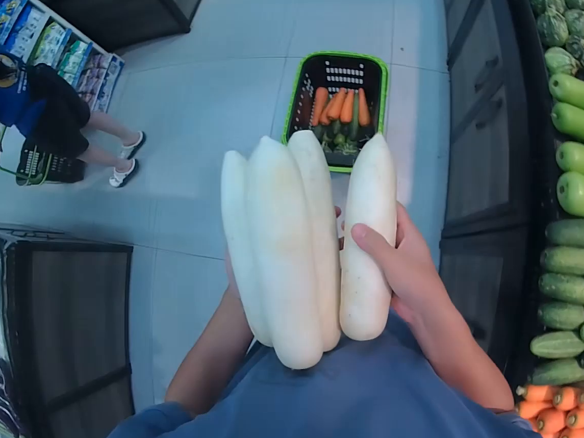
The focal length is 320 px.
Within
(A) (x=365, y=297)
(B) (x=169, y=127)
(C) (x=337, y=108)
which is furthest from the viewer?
(B) (x=169, y=127)

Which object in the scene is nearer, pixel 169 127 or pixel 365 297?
pixel 365 297

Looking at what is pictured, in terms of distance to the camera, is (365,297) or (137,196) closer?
(365,297)

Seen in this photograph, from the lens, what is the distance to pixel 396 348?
36.8 centimetres

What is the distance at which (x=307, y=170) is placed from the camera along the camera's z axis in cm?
37.5

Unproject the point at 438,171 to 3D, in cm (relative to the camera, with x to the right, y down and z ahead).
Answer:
(71.8, -24.7, 142.9)

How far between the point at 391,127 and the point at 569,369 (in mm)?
1419

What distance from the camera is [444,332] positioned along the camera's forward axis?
306mm

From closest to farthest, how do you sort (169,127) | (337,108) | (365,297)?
(365,297)
(337,108)
(169,127)

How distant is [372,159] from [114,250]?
5.879ft

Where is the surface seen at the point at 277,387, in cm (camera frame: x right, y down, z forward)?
(-1.8, 17.3, 29.3)

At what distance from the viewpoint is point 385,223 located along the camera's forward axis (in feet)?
1.086

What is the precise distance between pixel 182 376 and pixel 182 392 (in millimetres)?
25

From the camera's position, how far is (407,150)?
1.523 meters

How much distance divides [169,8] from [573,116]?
92.40 inches

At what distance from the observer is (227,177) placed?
1.208 feet

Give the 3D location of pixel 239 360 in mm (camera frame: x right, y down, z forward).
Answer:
(-78, 199, 411)

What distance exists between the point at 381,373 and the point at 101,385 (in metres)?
1.923

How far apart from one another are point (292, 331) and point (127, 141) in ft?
6.445

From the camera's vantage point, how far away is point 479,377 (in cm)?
30.6

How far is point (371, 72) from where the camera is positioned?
4.005ft

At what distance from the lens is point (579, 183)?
1.393 feet

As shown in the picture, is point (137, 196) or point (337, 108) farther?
point (137, 196)
